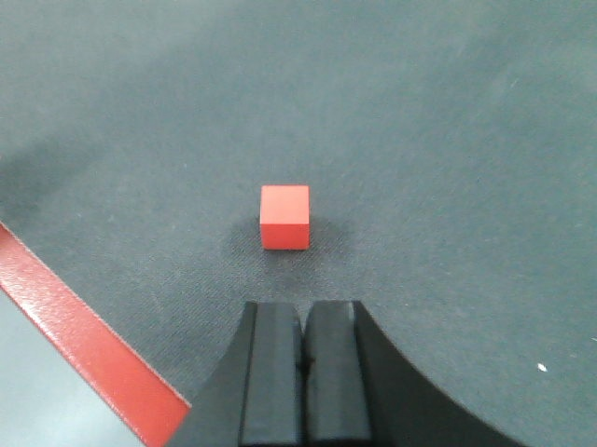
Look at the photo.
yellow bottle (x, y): Yellow bottle not found
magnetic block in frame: Yes
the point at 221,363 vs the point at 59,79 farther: point at 59,79
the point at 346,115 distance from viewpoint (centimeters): 44.0
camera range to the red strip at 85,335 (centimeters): 30.7
